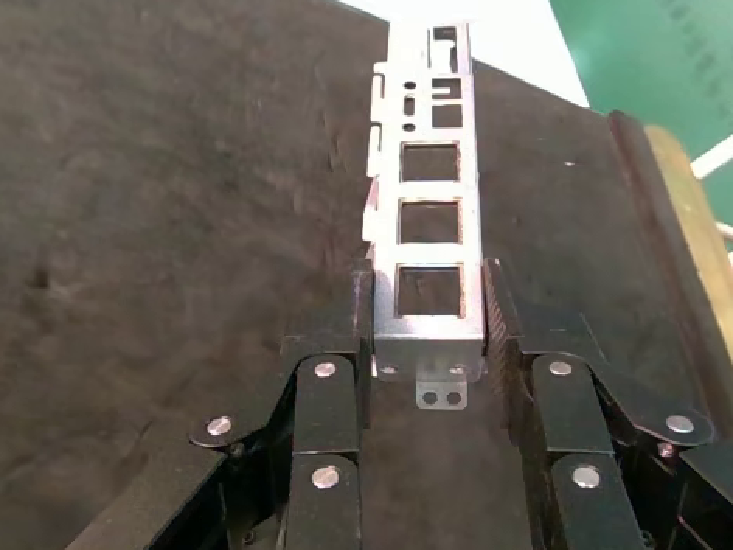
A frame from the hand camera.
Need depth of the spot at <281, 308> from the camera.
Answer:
about 8.3 inches
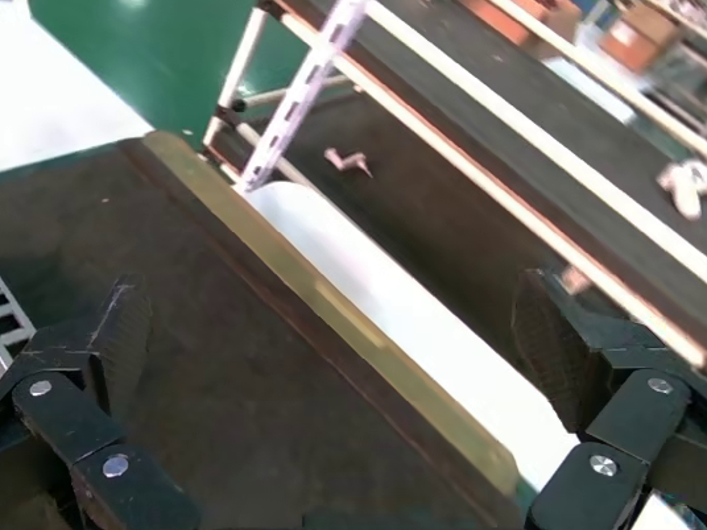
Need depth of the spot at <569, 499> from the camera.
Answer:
about 3.3 inches
